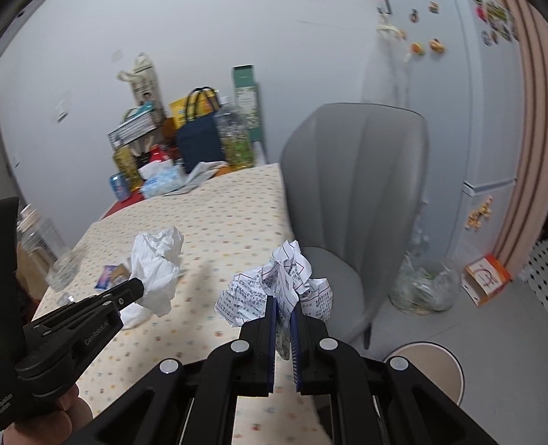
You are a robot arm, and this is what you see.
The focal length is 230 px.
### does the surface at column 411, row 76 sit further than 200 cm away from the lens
No.

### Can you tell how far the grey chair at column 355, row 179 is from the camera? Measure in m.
I'd say 0.580 m.

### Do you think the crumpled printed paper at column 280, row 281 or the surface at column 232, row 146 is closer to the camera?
Closer: the crumpled printed paper at column 280, row 281

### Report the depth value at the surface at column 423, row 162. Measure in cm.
Roughly 36.5 cm from the viewpoint.

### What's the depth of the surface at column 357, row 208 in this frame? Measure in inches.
About 23.2 in.

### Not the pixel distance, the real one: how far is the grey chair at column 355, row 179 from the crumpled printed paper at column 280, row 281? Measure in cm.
~53.0 cm

